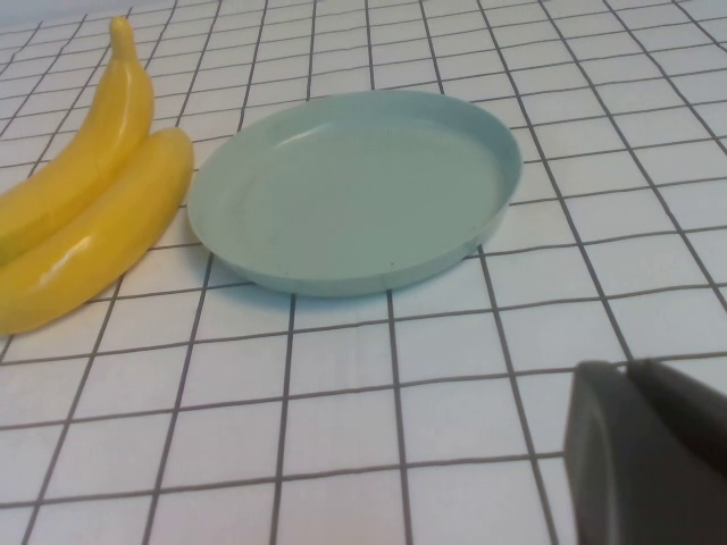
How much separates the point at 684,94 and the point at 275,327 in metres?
0.31

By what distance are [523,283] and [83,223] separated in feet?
0.74

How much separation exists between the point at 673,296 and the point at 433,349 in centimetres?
11.1

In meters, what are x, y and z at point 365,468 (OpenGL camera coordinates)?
(0.001, -0.070, -0.265)

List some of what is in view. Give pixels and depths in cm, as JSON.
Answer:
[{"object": "blue-green plate", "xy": [352, 187], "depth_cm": 40.8}]

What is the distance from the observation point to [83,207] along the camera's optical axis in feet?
1.27

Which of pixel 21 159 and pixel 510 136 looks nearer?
pixel 510 136

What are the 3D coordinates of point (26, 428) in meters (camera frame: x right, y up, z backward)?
(-0.145, -0.062, -0.302)

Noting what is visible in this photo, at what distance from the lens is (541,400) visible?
27.8 cm

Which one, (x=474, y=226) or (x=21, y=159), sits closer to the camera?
(x=474, y=226)

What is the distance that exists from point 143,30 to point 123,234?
1.268 feet

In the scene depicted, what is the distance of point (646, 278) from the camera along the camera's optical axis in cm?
32.3

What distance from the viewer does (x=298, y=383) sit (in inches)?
11.87

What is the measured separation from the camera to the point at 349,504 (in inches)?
10.01

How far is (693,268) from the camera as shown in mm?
325

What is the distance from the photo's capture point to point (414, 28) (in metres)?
0.59

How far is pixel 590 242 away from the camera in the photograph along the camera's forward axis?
348mm

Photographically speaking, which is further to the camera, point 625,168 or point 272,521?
point 625,168
